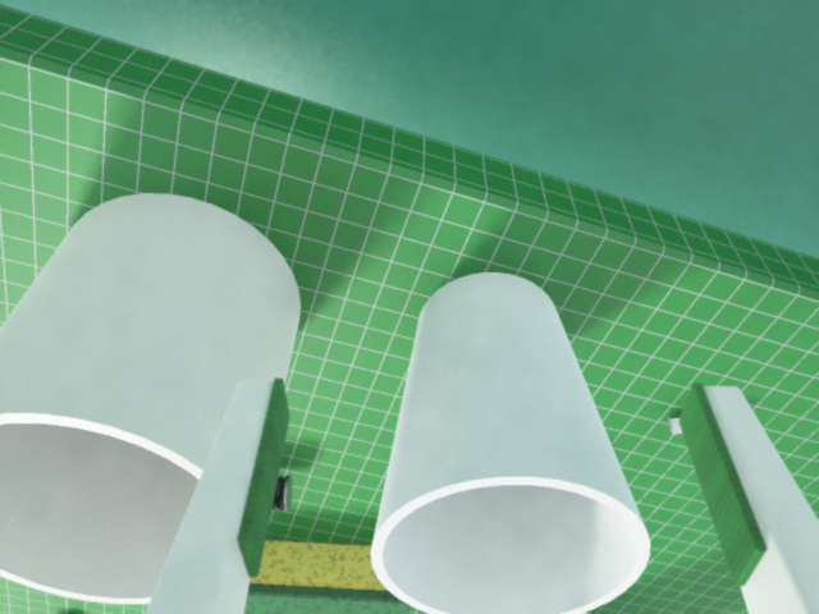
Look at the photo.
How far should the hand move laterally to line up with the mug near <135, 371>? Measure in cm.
8.0 centimeters to the left
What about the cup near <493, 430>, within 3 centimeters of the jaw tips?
nope
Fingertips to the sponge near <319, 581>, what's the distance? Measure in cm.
25.6 centimeters
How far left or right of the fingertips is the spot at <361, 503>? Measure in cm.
3.8 centimeters to the left
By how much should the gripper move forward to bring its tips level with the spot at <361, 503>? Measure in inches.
4.4 inches
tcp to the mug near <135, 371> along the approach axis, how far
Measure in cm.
3.7 centimeters
